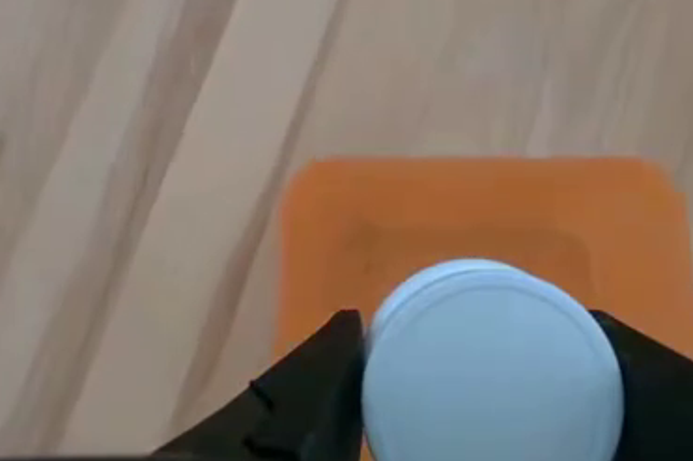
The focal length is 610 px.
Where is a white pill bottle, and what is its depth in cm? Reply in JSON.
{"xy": [494, 396], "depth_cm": 8.2}
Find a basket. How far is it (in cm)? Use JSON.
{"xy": [574, 267], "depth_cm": 24.9}
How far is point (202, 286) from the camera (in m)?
0.24
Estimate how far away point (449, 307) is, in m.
0.08
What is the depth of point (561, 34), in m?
0.27
